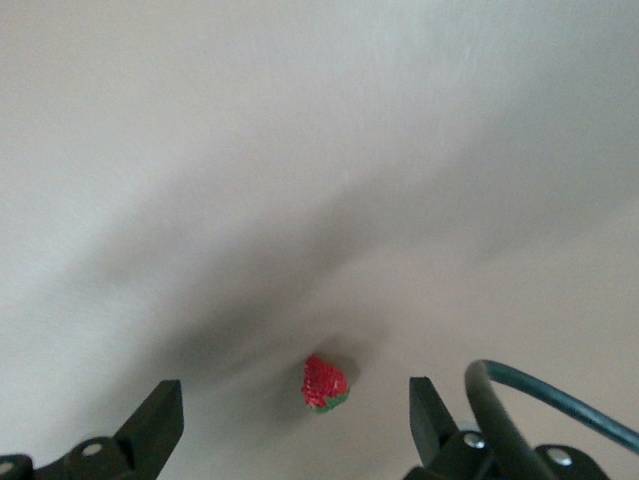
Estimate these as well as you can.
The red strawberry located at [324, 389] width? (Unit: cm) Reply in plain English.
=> The estimated width of the red strawberry located at [324, 389] is 3.1 cm.
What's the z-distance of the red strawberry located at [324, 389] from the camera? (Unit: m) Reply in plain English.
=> The distance between the lens and the red strawberry located at [324, 389] is 0.261 m.
